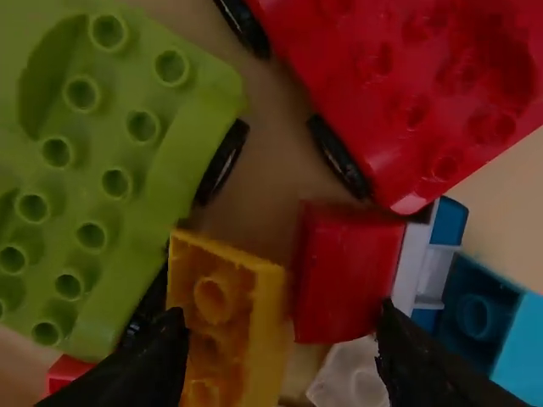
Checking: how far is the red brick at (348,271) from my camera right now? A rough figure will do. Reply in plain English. Roughly 3 inches.
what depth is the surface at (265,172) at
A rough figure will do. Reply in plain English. It's about 4 inches away.
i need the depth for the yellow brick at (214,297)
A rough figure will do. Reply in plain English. It's about 3 inches away.
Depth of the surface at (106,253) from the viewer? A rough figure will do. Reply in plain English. 4 inches.
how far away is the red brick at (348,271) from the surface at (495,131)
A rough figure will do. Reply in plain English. Approximately 2 inches.
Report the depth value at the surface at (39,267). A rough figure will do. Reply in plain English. 4 inches from the camera.
